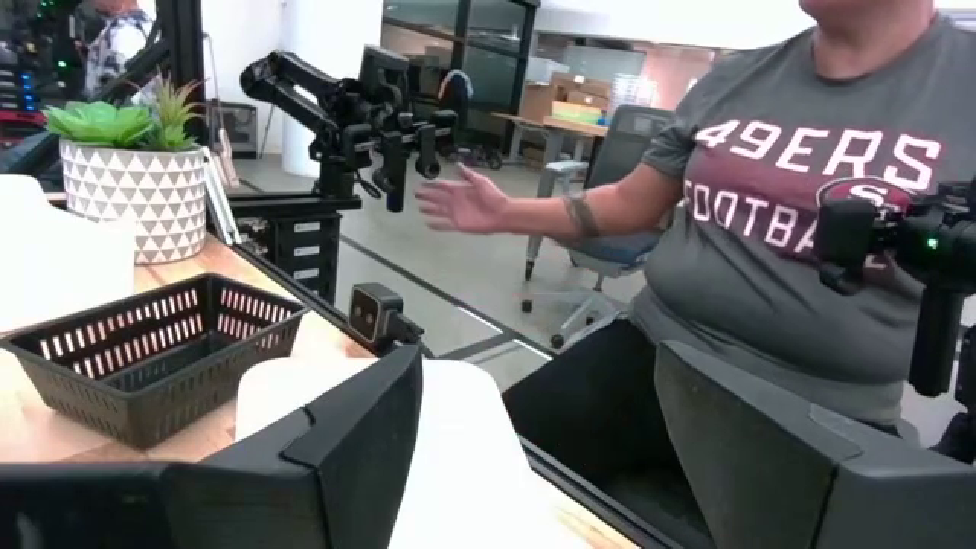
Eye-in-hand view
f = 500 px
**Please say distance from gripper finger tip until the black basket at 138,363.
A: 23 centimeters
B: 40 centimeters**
B

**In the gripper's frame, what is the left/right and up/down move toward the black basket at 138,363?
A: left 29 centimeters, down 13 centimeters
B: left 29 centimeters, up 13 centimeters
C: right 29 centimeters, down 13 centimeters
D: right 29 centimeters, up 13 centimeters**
A

